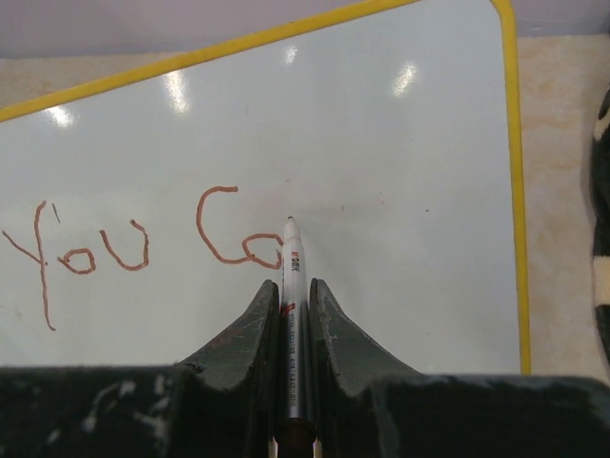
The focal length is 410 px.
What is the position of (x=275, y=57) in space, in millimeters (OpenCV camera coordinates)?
(-14, -80, 192)

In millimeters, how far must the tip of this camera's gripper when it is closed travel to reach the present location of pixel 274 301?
29

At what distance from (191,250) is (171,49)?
0.50 metres

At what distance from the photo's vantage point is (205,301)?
24.4 cm

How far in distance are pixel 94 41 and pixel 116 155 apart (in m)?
0.54

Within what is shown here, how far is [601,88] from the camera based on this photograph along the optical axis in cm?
43.4

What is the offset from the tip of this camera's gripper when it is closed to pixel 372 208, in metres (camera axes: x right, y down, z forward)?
(0.039, -0.033, 0.075)

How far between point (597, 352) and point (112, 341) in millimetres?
357

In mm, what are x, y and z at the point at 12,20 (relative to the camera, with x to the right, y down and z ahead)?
(-446, -318, 628)

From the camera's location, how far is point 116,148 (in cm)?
20.9

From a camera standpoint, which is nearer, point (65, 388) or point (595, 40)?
point (65, 388)

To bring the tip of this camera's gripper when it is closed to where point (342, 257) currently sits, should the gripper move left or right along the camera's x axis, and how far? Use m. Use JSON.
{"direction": "right", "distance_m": 0.024}

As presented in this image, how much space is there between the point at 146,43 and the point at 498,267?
60.0 cm

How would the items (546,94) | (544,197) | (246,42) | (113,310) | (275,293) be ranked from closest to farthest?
(275,293), (246,42), (113,310), (544,197), (546,94)

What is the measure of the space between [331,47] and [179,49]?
50.7 cm

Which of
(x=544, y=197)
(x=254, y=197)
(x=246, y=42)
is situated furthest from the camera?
(x=544, y=197)

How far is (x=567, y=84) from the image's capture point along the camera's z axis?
1.460 ft

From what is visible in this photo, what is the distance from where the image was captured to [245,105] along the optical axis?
0.20 m

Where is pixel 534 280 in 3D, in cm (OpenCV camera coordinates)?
(19.9, 4.4, 35.4)

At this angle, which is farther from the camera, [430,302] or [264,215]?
[430,302]

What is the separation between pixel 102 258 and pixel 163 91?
102mm

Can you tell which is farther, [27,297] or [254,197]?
[27,297]

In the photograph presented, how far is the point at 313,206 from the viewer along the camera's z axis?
22.3 centimetres

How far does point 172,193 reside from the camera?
218mm

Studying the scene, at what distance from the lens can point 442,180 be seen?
217mm

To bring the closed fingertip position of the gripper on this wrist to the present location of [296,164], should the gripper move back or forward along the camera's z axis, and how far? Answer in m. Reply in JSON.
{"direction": "forward", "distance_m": 0.064}

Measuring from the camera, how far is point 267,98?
0.20m
